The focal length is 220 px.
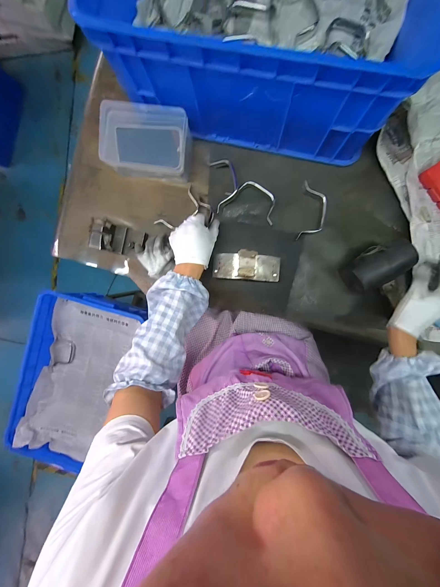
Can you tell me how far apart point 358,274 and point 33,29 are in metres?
2.259

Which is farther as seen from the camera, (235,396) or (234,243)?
(234,243)

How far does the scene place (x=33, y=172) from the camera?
5.261ft

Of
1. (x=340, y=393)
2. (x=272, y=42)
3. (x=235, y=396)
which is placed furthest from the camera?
(x=272, y=42)

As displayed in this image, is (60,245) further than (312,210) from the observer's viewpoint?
Yes

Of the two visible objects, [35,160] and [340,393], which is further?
[35,160]

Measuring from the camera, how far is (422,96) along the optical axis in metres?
0.423

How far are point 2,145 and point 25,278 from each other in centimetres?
88.8

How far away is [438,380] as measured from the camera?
4.099ft

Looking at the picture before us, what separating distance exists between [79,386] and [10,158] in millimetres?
1741

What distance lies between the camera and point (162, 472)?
22.5 cm

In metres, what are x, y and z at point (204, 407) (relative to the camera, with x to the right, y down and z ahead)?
(-0.021, 0.151, 0.288)

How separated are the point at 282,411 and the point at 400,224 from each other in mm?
477

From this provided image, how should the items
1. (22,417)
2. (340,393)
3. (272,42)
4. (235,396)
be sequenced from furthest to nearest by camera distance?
(22,417)
(272,42)
(340,393)
(235,396)

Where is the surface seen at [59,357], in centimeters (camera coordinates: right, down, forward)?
(-56.9, 22.6, 76.7)

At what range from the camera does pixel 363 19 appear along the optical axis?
1.312 ft

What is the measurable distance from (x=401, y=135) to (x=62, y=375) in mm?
1176

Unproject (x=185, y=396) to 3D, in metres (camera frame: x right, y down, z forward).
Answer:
(-0.050, 0.150, 0.315)

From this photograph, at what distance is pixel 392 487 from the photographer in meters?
0.189

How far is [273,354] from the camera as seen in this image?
0.458 m

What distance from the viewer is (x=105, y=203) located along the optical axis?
52.8 centimetres

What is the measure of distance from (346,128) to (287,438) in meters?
0.482

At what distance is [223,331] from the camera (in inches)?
22.33
